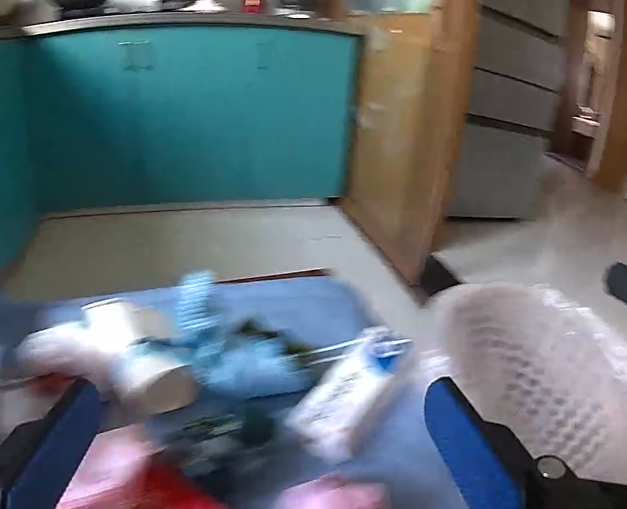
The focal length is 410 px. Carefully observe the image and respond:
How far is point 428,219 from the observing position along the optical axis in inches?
46.93

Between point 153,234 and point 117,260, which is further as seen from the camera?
point 153,234

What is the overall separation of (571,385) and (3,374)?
611 mm

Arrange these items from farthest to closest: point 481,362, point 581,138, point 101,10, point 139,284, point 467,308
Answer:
point 581,138 > point 101,10 > point 139,284 > point 481,362 > point 467,308

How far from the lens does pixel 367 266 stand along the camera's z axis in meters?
1.410

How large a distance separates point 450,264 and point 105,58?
147.5cm

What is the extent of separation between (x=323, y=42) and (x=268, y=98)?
31.1 cm

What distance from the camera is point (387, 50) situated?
1.329m

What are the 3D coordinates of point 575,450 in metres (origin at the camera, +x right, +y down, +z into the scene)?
(0.326, 0.228, 0.380)

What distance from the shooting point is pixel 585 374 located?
15.48 inches

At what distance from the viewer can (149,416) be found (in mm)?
279

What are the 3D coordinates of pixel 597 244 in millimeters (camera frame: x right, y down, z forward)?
(1659, -74, 1963)

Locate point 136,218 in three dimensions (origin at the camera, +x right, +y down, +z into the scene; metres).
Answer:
(-0.682, -0.146, 1.481)

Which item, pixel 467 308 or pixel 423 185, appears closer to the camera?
pixel 467 308

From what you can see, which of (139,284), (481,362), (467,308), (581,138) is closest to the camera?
(467,308)

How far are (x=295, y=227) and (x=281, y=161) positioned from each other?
27.7 cm

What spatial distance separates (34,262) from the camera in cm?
114.3

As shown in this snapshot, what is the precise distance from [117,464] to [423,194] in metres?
1.163

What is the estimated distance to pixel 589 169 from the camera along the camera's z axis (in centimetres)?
350.1

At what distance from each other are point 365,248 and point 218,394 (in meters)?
1.247

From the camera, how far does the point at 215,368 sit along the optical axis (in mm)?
291

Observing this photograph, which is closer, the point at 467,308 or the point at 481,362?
the point at 467,308

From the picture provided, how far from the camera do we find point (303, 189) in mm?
1713
